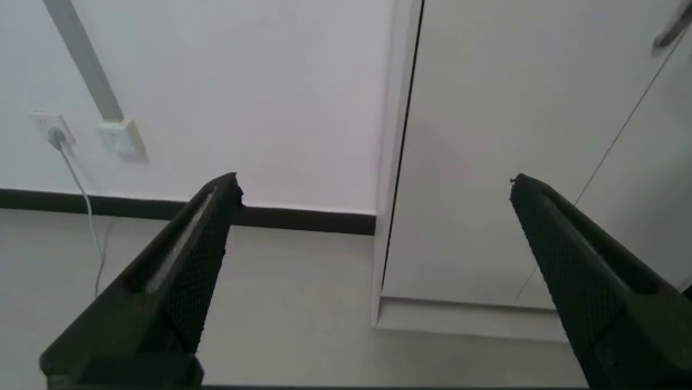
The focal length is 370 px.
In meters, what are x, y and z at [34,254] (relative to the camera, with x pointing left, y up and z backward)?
(0.671, -0.127, -0.771)

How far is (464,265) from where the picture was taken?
50.9 cm

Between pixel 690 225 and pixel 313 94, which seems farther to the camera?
pixel 313 94

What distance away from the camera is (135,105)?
0.64 meters

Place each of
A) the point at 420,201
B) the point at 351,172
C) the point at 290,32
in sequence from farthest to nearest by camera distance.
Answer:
the point at 351,172
the point at 290,32
the point at 420,201

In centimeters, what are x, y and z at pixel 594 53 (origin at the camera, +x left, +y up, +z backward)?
(-20.7, 11.8, -29.9)

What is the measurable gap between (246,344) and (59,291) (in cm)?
40.7

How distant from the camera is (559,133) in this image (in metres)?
0.35

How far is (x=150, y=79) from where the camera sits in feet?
1.98

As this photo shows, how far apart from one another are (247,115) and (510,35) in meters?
0.46

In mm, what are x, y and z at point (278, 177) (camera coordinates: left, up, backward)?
(136, 36, -729)

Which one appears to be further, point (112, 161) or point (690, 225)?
point (112, 161)

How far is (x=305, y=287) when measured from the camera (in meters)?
0.72

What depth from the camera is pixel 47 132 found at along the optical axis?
0.69m

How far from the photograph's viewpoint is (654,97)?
32.5 cm

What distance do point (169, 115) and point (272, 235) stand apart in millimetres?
314

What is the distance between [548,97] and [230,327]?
619 mm

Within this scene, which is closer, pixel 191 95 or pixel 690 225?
pixel 690 225

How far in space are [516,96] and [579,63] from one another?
55mm

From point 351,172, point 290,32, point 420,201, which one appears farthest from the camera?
point 351,172

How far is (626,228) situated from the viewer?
17.44 inches

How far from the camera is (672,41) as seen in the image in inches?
11.47

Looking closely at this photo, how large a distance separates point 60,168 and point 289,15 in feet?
1.96
